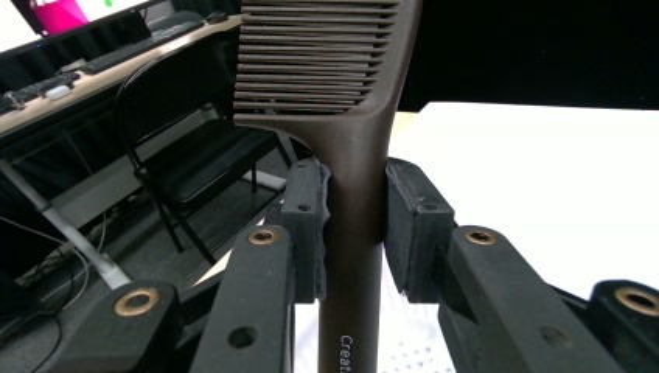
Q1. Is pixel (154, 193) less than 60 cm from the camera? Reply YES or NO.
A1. NO

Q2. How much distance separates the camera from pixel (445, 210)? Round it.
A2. 8 cm

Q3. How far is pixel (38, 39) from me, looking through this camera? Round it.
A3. 121 cm

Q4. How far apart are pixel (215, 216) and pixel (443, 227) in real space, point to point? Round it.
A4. 160 cm

